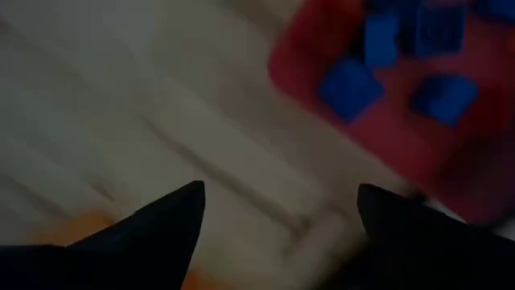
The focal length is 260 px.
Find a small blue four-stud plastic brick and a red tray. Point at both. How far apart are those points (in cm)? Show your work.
Small blue four-stud plastic brick: pixel (446, 93), depth ≈ 18.7 cm
Red tray: pixel (453, 160), depth ≈ 22.6 cm
Offset across the image ≈ 6.1 cm
Depth offset = 22.6 - 18.7 = 3.9 cm
Straight-line distance = sqrt(offset across the image^2 + depth offset^2) = sqrt(6.1^2 + 3.9^2) = 7.2 cm
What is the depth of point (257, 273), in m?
0.275
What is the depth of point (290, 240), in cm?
26.2
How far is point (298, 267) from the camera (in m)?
0.269
